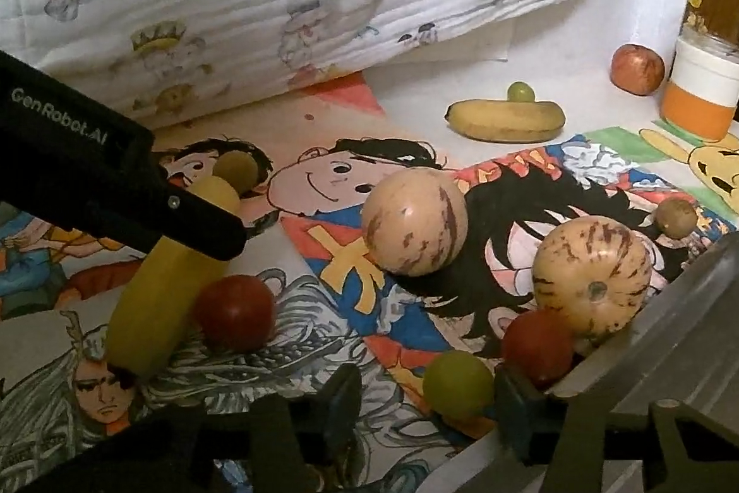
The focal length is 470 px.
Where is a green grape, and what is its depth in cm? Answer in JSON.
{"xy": [460, 384], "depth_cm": 16.2}
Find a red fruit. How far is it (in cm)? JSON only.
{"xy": [638, 69], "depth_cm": 47.3}
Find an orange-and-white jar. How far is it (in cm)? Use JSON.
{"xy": [704, 91], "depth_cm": 39.0}
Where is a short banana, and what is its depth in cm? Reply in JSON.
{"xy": [508, 119], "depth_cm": 33.9}
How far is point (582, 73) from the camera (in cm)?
51.8
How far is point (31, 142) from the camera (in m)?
0.088
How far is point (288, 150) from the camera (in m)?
0.316
